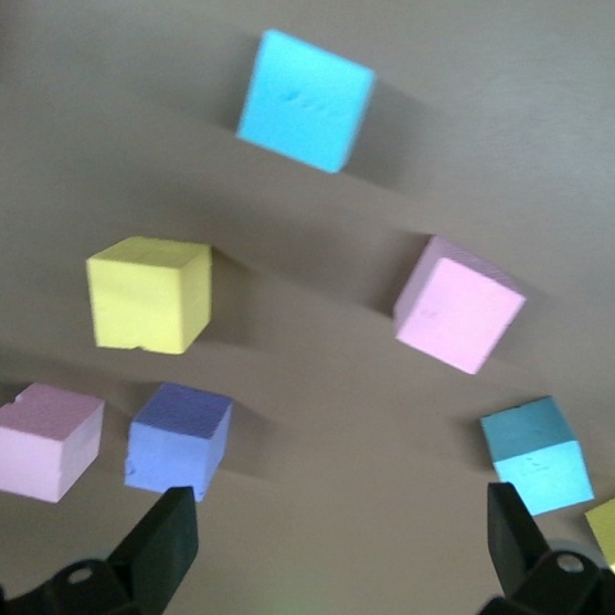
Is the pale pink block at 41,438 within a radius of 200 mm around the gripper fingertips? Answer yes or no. no
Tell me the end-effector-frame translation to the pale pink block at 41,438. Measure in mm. In the gripper frame, the offset from the fingertips to the pale pink block at 41,438 is 236 mm to the left, 60 mm down and 199 mm forward.
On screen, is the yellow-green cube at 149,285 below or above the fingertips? In the photo, the yellow-green cube at 149,285 is above the fingertips.
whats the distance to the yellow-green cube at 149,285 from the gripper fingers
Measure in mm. It measures 216 mm.
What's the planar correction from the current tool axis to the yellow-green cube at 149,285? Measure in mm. Move 133 mm to the left and 57 mm up.
